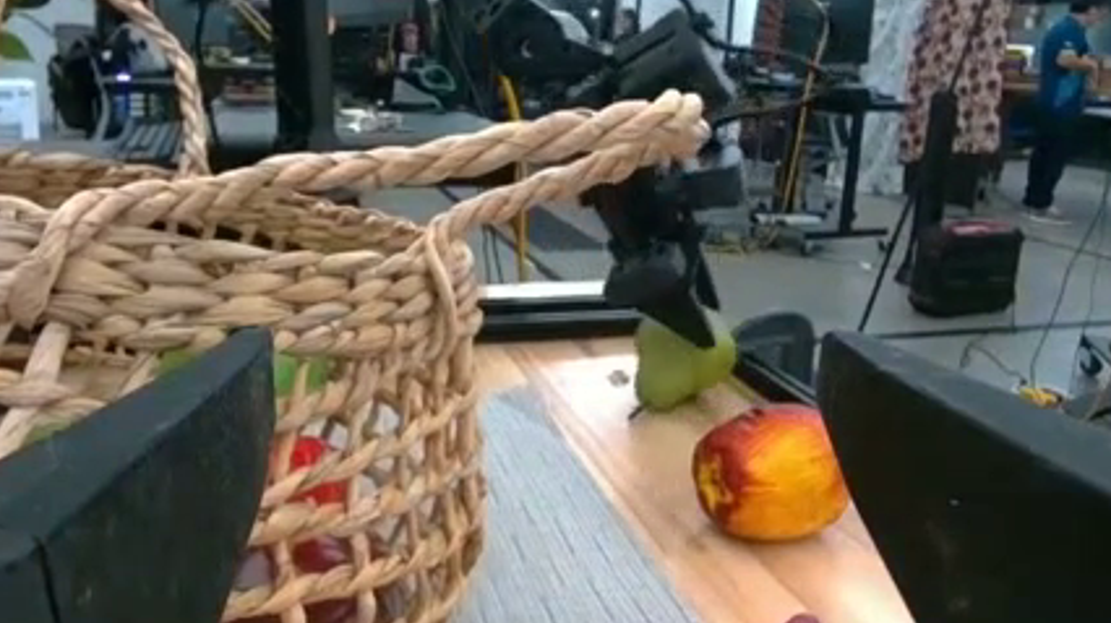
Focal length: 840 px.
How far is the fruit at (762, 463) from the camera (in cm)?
44.8
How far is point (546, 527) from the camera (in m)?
0.477
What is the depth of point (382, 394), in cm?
24.9
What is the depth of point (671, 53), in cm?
58.3
